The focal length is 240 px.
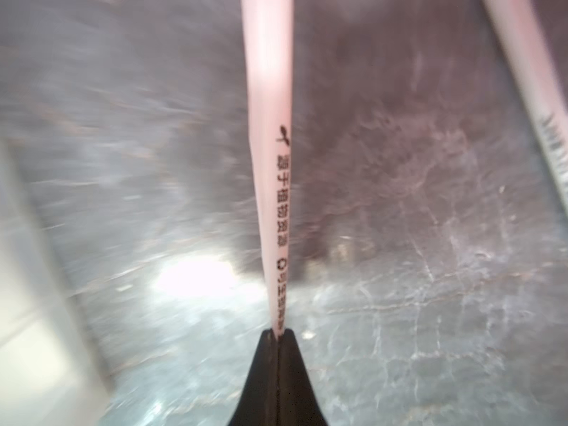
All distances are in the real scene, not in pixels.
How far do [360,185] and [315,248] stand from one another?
33 millimetres

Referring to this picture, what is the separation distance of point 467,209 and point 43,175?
18.6 cm

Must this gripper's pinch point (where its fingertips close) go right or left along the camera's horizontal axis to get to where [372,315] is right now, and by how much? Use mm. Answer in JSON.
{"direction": "right", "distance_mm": 47}

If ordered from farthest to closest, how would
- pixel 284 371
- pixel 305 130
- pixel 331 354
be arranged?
pixel 331 354 → pixel 305 130 → pixel 284 371

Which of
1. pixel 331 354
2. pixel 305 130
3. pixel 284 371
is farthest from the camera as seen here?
pixel 331 354

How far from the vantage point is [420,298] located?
0.12 m

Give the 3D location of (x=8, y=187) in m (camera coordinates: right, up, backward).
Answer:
(-0.121, 0.010, -0.100)

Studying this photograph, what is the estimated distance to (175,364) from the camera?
0.13m

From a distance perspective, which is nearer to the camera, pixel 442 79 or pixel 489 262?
pixel 442 79

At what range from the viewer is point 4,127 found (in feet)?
0.31

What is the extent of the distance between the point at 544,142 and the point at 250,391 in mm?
139

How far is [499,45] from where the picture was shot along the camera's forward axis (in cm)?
8.9

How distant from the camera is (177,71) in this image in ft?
0.29

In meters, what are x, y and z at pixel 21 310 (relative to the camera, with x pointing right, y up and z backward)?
(-0.120, -0.042, -0.105)

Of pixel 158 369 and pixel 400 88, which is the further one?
pixel 158 369

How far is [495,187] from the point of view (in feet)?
0.34

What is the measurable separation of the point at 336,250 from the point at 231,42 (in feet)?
0.30

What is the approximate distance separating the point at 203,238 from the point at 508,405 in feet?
0.62

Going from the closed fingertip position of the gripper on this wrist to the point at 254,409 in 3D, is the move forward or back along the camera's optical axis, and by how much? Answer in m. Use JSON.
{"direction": "back", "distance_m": 0.035}

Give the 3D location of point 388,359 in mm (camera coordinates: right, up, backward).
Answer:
(56, -74, -131)

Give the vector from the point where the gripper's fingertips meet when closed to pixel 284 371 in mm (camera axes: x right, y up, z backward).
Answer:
(3, 4, 22)

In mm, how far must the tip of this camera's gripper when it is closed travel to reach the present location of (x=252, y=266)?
34

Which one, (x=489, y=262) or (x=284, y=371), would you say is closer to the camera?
(x=284, y=371)

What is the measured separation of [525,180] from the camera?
10.4 centimetres

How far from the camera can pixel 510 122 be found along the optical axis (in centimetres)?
9.7

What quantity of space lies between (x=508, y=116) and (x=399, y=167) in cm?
4.4

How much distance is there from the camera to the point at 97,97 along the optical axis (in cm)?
9.2
